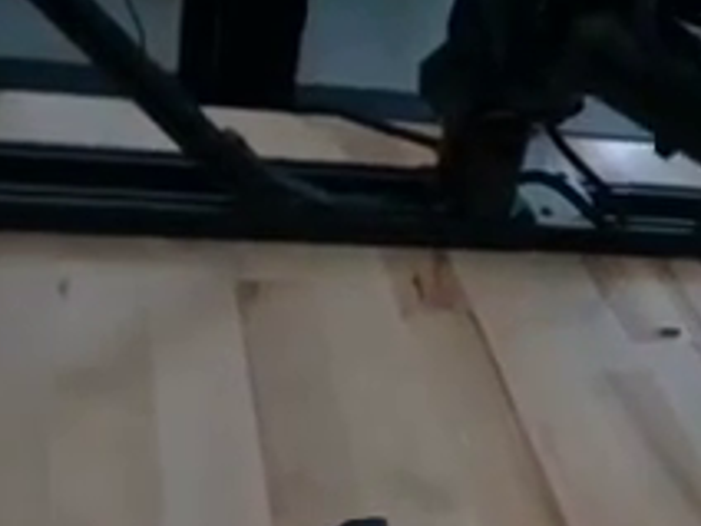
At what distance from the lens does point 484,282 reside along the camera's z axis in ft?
2.172

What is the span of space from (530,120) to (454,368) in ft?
0.558

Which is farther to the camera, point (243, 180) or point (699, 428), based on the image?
point (243, 180)

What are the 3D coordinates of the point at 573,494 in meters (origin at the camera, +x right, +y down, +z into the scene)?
(0.109, 0.113, 0.509)

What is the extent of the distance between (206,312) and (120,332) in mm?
47

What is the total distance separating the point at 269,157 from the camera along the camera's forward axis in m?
0.722

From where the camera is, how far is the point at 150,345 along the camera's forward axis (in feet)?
1.866

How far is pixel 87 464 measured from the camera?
491 millimetres

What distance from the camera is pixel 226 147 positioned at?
645 millimetres

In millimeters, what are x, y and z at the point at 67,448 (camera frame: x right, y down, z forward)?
(-123, 83, 498)

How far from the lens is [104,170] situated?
0.680 meters

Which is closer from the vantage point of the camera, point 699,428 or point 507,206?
point 699,428

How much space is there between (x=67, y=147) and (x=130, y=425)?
0.238m

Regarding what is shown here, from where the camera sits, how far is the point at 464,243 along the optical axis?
696mm

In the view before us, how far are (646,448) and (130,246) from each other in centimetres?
31.2

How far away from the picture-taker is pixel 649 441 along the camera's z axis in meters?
0.552

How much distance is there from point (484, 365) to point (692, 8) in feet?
0.708

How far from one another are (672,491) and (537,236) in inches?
9.04

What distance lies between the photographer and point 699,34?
1.726 feet

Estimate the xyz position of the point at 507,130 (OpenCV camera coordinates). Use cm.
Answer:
(9.8, -8.1, 66.9)
